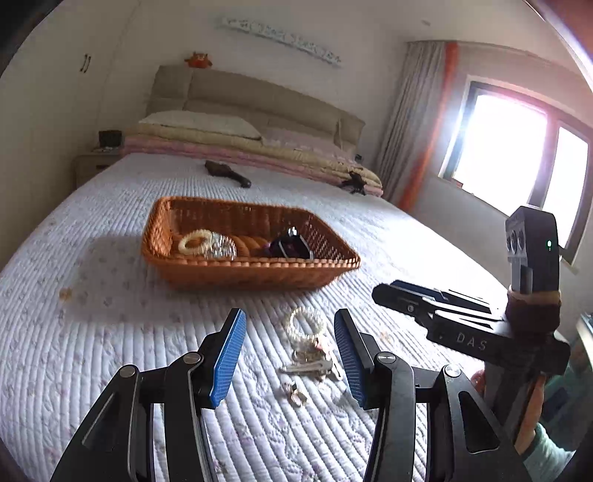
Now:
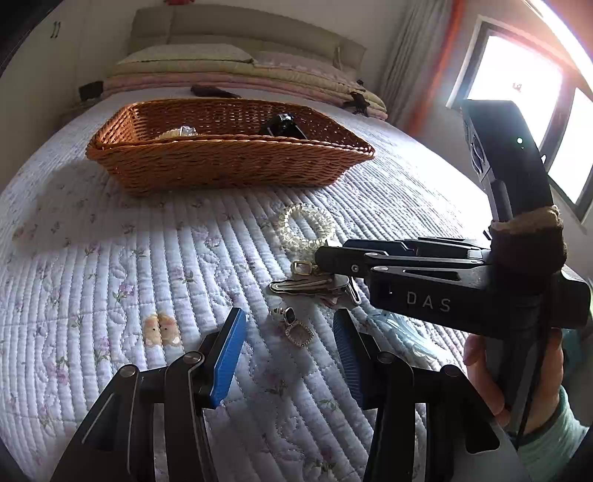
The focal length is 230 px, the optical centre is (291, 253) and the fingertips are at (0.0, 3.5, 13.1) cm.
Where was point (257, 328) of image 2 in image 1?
[272, 393]
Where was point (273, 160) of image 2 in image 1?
[284, 275]
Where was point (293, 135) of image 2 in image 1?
[300, 253]
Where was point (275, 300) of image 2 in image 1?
[284, 377]
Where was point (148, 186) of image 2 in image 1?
[187, 283]
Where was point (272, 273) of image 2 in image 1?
[282, 359]
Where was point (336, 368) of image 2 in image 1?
[323, 419]
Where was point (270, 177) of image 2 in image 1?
[279, 283]
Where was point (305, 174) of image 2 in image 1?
[306, 281]
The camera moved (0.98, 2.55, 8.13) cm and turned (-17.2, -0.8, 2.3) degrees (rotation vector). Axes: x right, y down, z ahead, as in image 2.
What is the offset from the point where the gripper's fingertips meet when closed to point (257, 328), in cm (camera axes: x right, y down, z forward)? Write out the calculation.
Same point in image 1: (272, 393)
Lens distortion: significant, but it mostly cancels in the depth
Corrected for the turn = (272, 393) rotated by (17.2, 0.8, -2.3) degrees = (281, 311)
Parallax in x = 281 - 257 = 24 px
Pixels from centre = 281 - 291 = -10 px
Depth = (focal length * move right - pixels from centre * move ahead) / parallax = (230 * 0.98 - (-10) * 8.13) / 24 = (225.4 - (-81.3)) / 24 = 306.7 / 24 = 12.8 cm
Right of the camera ~ -2.0 cm
Down from the camera ~ 4.4 cm
From the fingertips = (right, down, depth) - fingertips = (-2.0, 4.4, 12.8) - (0.0, 3.5, 13.1) = (-2.0, 0.9, -0.3) cm
Between the fingers? yes
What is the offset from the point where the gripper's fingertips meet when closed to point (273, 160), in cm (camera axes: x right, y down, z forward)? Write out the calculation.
Same point in image 1: (284, 275)
Lens distortion: too large to triangulate
Depth by eye ~ 19.2 cm
Right of the camera ~ -1.6 cm
Down from the camera ~ -8.3 cm
From the fingertips = (right, down, depth) - fingertips = (-1.6, -8.3, 19.2) - (0.0, 3.5, 13.1) = (-1.6, -11.8, 6.1) cm
Between the fingers? no
